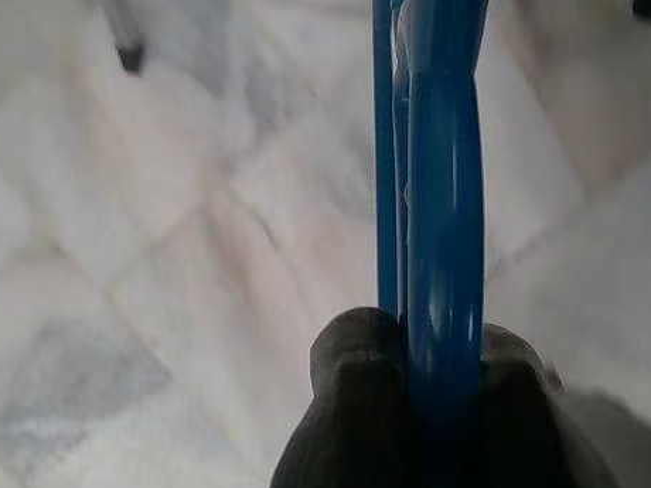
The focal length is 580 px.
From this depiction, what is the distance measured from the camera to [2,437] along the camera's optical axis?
0.741 m

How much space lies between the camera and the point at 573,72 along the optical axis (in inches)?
24.78

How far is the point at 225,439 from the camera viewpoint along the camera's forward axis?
26.94 inches

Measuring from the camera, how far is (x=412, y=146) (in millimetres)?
73

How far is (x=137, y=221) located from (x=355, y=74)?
0.312 meters

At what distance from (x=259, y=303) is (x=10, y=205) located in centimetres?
33.9

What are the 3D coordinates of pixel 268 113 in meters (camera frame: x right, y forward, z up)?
(-0.066, 0.690, 0.150)

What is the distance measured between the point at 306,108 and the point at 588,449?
64.7 cm

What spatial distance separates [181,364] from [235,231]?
0.565ft

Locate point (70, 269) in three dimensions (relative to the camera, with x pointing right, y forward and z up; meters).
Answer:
(-0.311, 0.730, -0.032)

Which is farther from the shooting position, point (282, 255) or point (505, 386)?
point (282, 255)

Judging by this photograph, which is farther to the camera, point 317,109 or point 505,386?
point 317,109

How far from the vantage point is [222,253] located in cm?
69.4

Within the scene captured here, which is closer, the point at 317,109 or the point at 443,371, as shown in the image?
the point at 443,371

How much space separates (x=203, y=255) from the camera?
0.698 metres

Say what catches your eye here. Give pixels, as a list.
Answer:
- blue hanger [443, 154]

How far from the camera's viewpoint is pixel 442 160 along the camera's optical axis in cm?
7.0

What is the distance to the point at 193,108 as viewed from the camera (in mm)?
707
